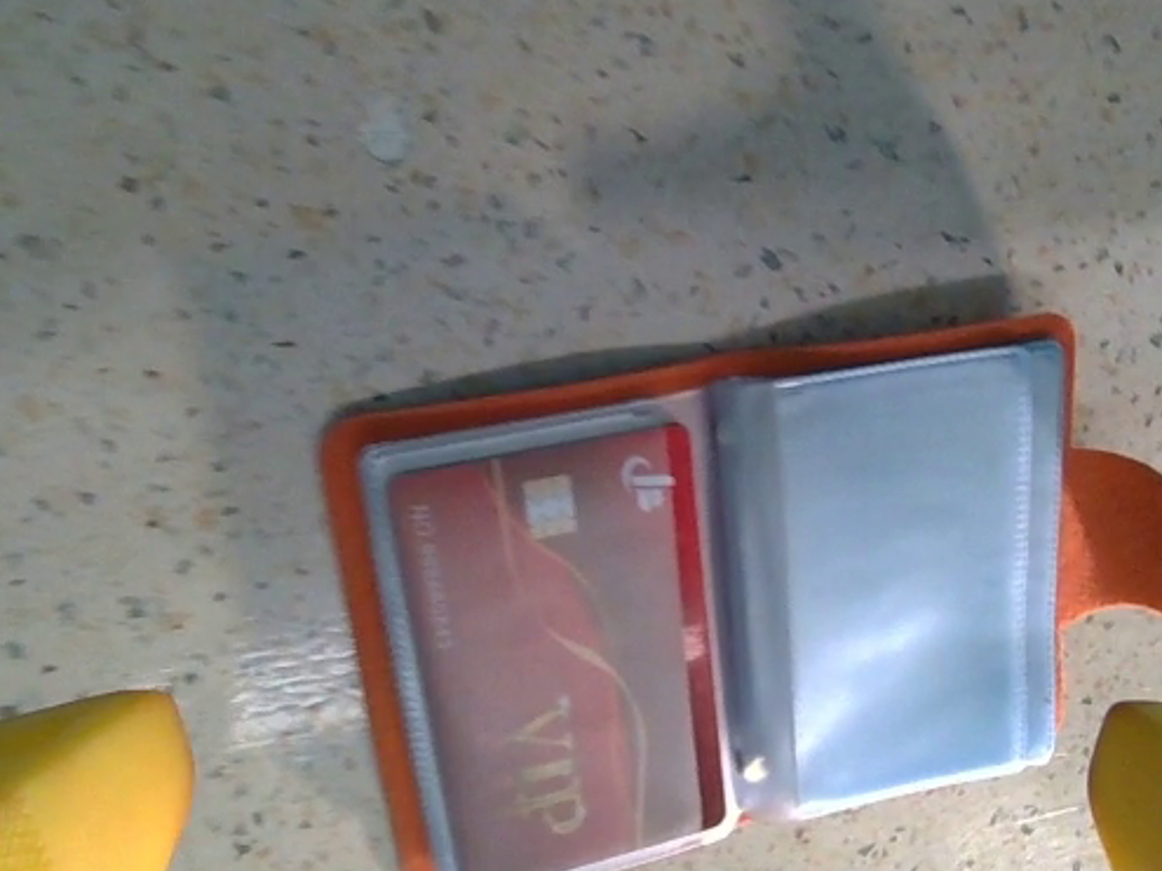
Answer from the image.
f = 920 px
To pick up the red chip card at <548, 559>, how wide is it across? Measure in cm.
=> Roughly 5.3 cm
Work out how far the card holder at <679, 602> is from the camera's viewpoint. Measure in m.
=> Roughly 0.172 m
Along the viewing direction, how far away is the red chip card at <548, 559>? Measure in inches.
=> Roughly 6.4 in
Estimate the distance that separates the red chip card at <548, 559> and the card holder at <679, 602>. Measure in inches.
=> Roughly 1.1 in
